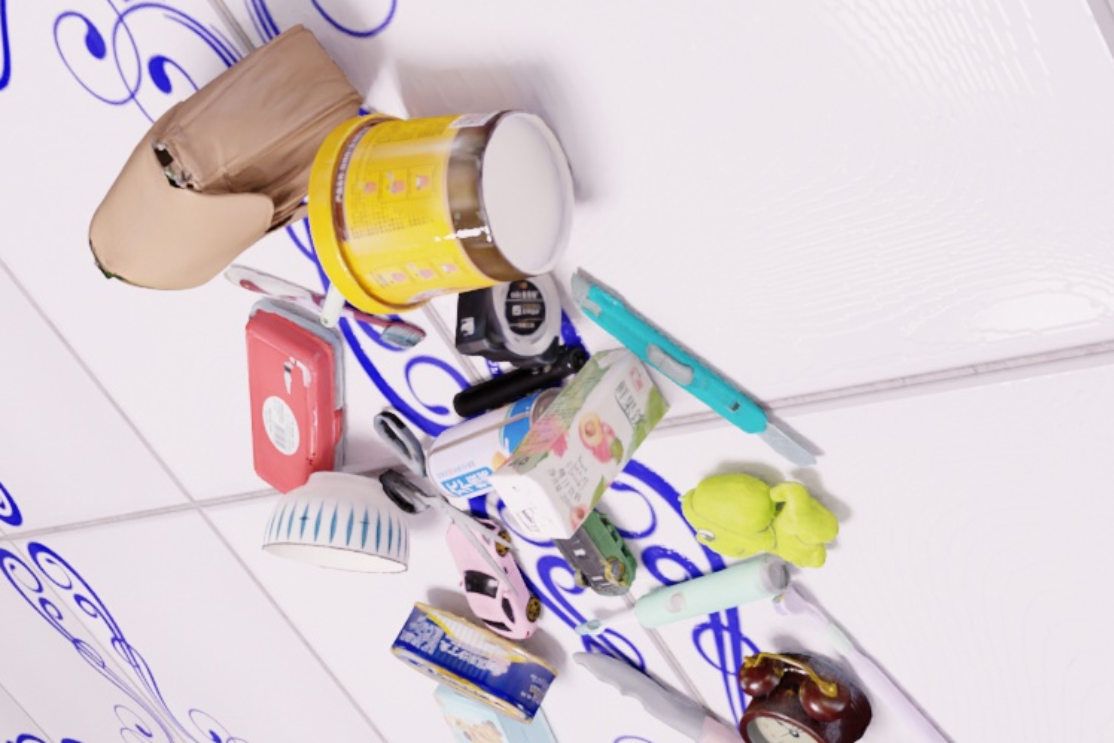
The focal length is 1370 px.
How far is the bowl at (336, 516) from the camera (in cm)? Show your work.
Endpoints: (265, 525), (409, 546)
True span ~ 11.6 cm
Span in the image = sqrt((409 - 265)**2 + (546 - 525)**2) = 146 px
Distance from the camera = focal length * true span / span in the image = 1370 * 11.6 / 146 = 108.8 cm
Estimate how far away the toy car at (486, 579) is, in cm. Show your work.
Endpoints: (455, 522), (514, 640)
True span ~ 10.6 cm
Span in the image = sqrt((514 - 455)**2 + (640 - 522)**2) = 132 px
Distance from the camera = focal length * true span / span in the image = 1370 * 10.6 / 132 = 110.0 cm
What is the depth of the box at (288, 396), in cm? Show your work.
Endpoints: (285, 301), (288, 492)
True span ~ 15.4 cm
Span in the image = sqrt((288 - 285)**2 + (492 - 301)**2) = 191 px
Distance from the camera = focal length * true span / span in the image = 1370 * 15.4 / 191 = 110.5 cm
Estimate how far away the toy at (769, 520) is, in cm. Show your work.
Endpoints: (681, 510), (839, 527)
True span ~ 10.1 cm
Span in the image = sqrt((839 - 681)**2 + (527 - 510)**2) = 159 px
Distance from the camera = focal length * true span / span in the image = 1370 * 10.1 / 159 = 87.0 cm
